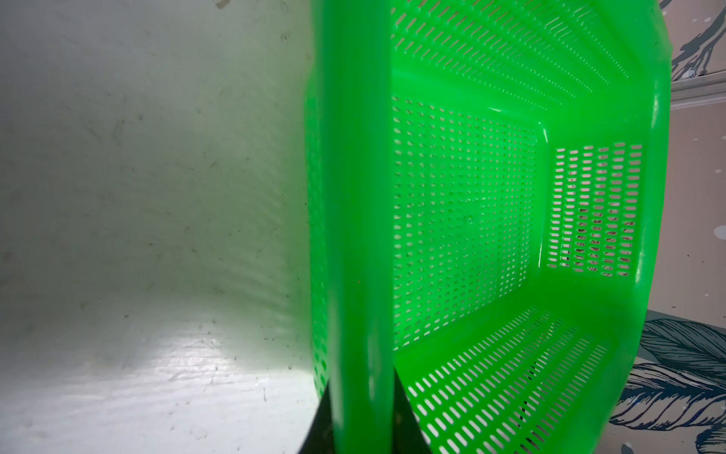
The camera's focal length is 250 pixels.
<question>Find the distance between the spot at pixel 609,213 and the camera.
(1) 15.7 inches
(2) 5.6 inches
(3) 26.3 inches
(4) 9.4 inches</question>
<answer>4</answer>
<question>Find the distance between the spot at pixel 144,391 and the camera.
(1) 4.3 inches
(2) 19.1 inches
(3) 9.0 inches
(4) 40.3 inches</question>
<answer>1</answer>
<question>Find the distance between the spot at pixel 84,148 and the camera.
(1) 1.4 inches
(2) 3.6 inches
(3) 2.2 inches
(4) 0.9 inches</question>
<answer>2</answer>
